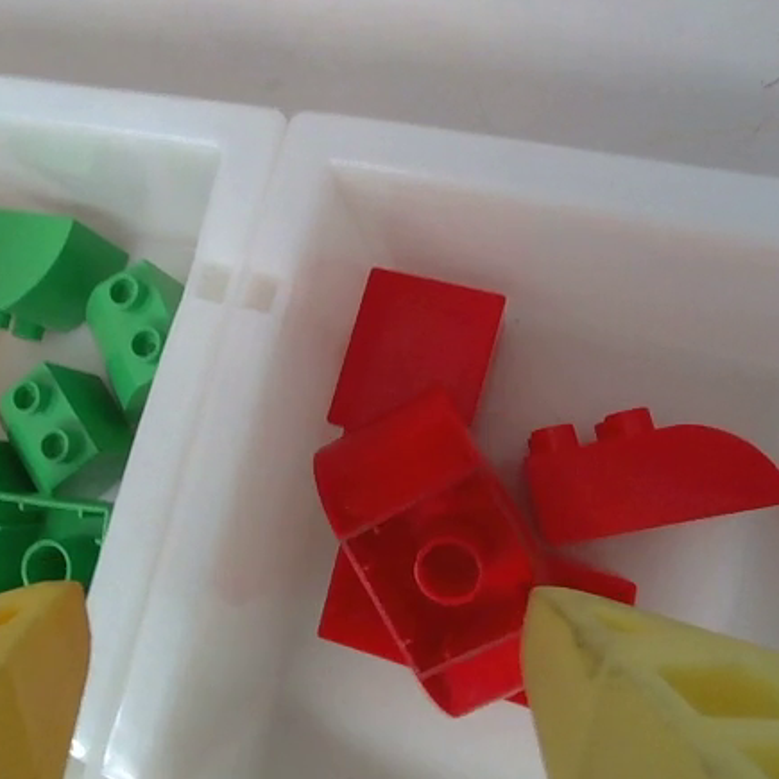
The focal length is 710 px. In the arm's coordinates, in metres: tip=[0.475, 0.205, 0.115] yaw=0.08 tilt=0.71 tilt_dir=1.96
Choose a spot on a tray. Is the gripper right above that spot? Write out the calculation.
Tray: pixel (249, 280)
Going straight down, the gripper lands at: (367, 584)
Error right in the image ≈ -0.016 m
Error up in the image ≈ 0.054 m
Image right, in the arm's axes = (cos(yaw), sin(yaw)) = (cos(0.08), sin(0.08)) = (0.997, 0.080)
Image up, in the arm's axes = (-sin(yaw), cos(yaw)) = (-0.080, 0.997)
Move = error right · image right + error up · image up = -0.016 · (0.997, 0.080) + 0.054 · (-0.080, 0.997) = (-0.020, 0.053) m
Goal = tip + move = (0.475, 0.205) + (-0.020, 0.053) = (0.455, 0.258) m
Distance to move = √((-0.020)² + 0.053²) = 0.057 m
Lined up (within 0.02 m)? 0.057 ≥ 0.02, so no
